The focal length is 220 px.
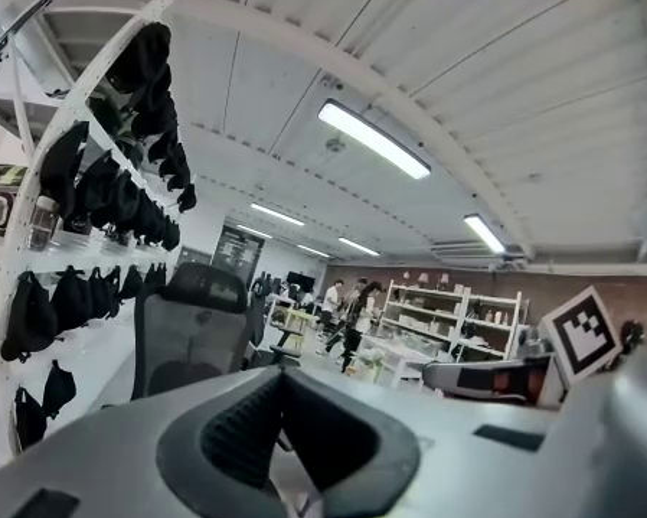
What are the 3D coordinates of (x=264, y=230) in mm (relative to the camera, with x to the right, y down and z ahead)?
(-1404, -703, 5048)

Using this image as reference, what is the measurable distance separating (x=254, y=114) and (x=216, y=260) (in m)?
3.639

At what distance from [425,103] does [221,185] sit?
4.397 m

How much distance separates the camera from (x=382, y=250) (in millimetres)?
5494

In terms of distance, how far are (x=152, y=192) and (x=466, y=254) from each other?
516.0 centimetres

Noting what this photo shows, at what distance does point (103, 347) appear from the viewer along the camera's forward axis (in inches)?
47.63

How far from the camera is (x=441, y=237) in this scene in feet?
14.668

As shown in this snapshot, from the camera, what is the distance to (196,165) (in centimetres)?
390.3

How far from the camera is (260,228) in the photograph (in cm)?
501.0

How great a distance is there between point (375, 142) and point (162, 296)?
80.40 inches

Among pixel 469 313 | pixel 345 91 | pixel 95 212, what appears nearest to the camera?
pixel 95 212

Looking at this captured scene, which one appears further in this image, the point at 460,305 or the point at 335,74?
the point at 460,305

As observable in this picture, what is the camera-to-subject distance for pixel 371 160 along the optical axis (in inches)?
110.62

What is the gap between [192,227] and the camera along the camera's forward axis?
455.8 cm

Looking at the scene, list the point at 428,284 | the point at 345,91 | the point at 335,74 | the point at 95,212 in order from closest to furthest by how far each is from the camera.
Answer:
the point at 95,212, the point at 335,74, the point at 345,91, the point at 428,284

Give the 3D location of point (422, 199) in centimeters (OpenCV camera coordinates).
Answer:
(160.8, -93.5, 338.8)

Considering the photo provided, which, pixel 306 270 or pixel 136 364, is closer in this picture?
pixel 136 364

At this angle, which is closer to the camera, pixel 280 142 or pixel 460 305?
pixel 280 142

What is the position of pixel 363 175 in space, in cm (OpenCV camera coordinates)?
(63.4, -126.0, 322.0)

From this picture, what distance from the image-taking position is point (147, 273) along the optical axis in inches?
54.30

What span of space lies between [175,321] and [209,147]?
3544 mm

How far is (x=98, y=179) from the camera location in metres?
0.428

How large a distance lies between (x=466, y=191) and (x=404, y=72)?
1920 mm
